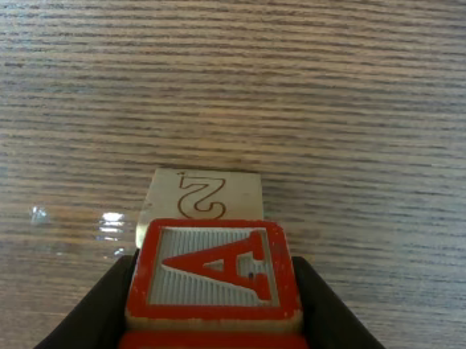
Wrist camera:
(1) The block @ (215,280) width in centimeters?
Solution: From the image, the width of the block @ (215,280) is estimated at 3 cm.
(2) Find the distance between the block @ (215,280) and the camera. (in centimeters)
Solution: The block @ (215,280) appears at a camera distance of 8 cm.
